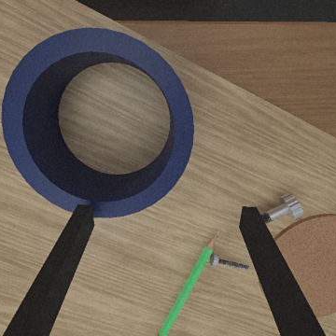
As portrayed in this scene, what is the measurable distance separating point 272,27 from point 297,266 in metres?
0.184

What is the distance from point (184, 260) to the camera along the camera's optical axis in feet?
0.688

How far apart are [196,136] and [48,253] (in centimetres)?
14.8

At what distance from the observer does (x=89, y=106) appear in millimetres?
171

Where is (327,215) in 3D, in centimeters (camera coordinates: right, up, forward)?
(12.6, -3.7, 20.1)

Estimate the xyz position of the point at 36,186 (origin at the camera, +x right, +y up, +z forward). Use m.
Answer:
(-0.070, -0.010, 0.135)

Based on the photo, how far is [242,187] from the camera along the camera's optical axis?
0.193 metres

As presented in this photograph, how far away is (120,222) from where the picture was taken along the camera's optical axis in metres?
0.197

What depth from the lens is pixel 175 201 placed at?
194 mm

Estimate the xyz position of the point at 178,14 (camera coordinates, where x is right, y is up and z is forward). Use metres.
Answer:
(0.040, 0.582, 0.962)

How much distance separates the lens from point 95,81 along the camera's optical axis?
166 mm

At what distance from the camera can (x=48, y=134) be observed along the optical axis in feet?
0.508

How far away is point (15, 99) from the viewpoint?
122 millimetres

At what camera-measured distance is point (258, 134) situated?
181 millimetres
